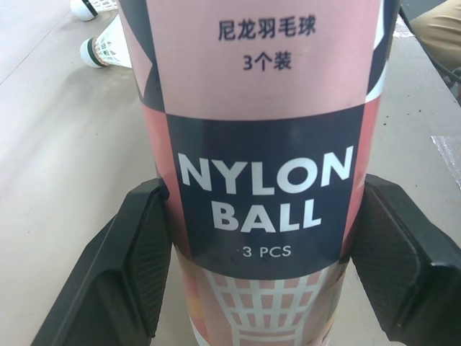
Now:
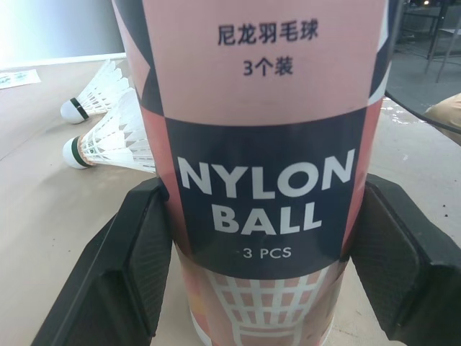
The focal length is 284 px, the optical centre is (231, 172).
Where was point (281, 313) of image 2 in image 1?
moved
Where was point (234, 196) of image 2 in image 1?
moved
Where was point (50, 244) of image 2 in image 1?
[81, 128]
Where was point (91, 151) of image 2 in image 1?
[105, 52]
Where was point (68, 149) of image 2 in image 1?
[85, 50]
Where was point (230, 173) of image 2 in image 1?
moved
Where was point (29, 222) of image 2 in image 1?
[63, 111]
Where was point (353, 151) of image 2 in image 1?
on the gripper
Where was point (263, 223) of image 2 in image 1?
moved
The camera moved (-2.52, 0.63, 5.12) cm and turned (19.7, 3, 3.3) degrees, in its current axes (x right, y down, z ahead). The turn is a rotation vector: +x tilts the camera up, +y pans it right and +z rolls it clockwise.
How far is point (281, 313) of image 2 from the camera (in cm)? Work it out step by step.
In image 1: it moved, so can't triangulate
Depth by eye ≈ 8.0 cm
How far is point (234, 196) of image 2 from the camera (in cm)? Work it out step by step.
In image 1: it moved, so can't triangulate
Depth by eye ≈ 6.0 cm
